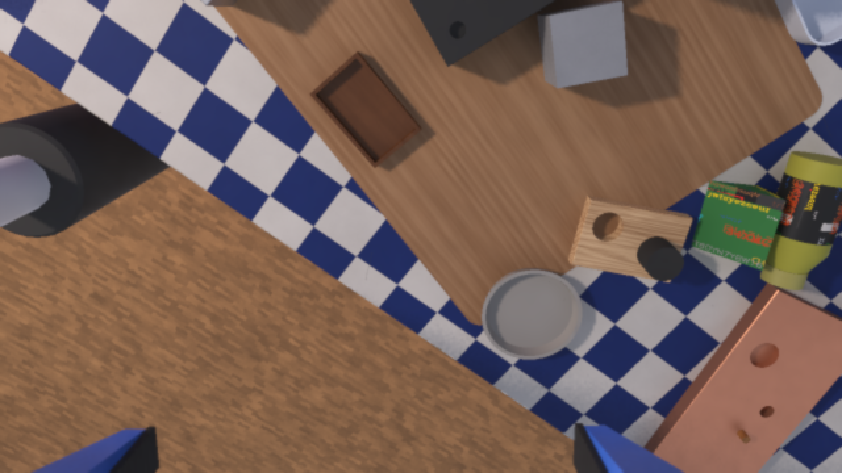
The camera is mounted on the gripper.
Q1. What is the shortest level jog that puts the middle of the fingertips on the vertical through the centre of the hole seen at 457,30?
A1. about 0.073 m

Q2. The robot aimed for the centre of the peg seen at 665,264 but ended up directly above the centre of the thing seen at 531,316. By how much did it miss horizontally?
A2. about 0.108 m

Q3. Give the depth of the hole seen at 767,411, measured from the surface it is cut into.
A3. about 0.009 m

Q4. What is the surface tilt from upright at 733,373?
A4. about 90 degrees

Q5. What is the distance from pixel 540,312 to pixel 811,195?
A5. about 0.214 m

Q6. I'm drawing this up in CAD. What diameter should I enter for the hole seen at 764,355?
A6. about 0.024 m

